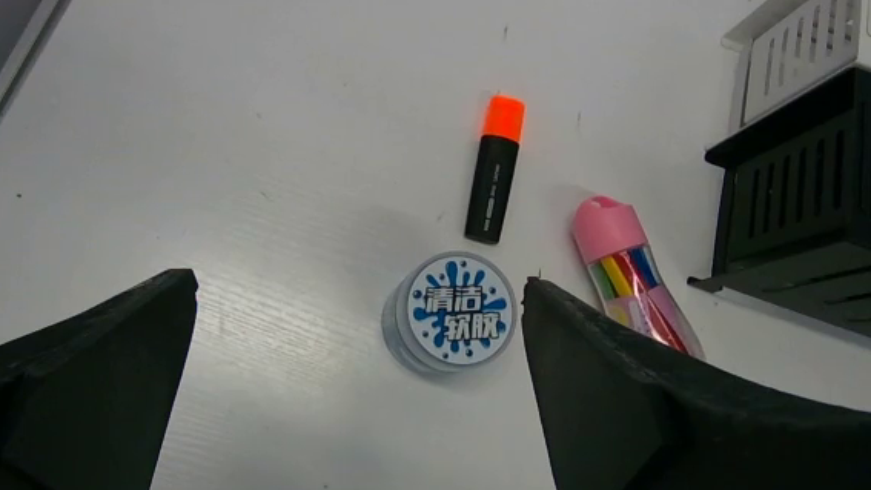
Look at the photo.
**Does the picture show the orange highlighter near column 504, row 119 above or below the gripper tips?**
Above.

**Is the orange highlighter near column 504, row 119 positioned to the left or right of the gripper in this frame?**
Right.

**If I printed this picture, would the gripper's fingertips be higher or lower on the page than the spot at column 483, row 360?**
Higher.

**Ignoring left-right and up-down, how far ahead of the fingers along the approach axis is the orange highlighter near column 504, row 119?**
23.9cm.

